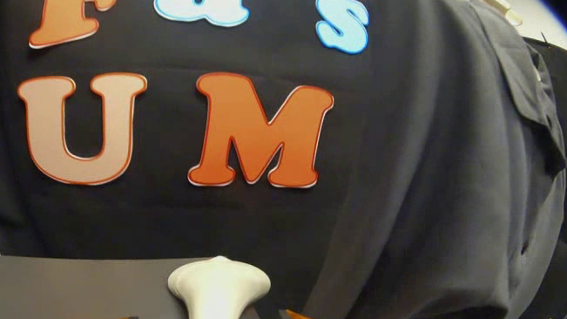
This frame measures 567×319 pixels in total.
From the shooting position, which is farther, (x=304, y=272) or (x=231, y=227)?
(x=304, y=272)

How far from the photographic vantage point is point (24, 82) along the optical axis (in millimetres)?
483

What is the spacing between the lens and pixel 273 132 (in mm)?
753

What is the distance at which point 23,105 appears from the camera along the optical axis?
49.7 centimetres

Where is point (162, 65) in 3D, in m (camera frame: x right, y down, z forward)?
(-0.275, -0.275, 0.622)

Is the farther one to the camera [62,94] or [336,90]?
[336,90]

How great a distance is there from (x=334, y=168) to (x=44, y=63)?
869 millimetres

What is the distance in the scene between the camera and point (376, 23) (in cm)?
85.9

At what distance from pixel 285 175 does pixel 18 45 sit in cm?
85.9

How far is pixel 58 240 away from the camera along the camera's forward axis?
617mm

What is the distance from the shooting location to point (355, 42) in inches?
32.92

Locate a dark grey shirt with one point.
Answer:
(455,167)

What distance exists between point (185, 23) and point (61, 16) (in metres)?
0.34

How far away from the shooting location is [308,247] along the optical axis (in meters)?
0.87

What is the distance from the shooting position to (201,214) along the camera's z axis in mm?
732

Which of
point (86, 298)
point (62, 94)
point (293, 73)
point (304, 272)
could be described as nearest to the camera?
point (86, 298)

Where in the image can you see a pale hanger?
(497, 4)

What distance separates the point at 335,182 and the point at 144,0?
31.48 inches

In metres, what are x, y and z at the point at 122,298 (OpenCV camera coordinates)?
(-0.175, 0.177, 0.246)
